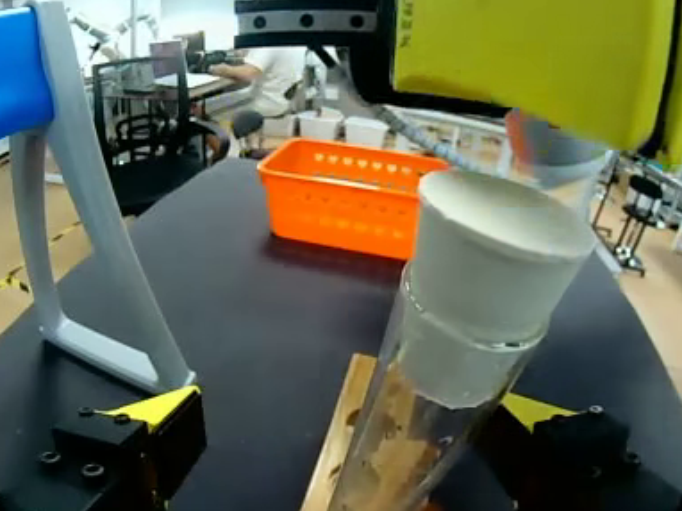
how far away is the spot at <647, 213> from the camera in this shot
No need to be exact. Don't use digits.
one hundred ninety-six centimetres
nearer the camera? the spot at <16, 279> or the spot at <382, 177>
the spot at <382, 177>
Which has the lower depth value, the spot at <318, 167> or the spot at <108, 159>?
the spot at <318, 167>
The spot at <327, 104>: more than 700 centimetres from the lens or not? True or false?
false
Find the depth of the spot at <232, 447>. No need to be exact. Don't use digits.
twenty-two centimetres
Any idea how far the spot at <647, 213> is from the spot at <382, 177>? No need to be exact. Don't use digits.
two hundred forty-nine centimetres
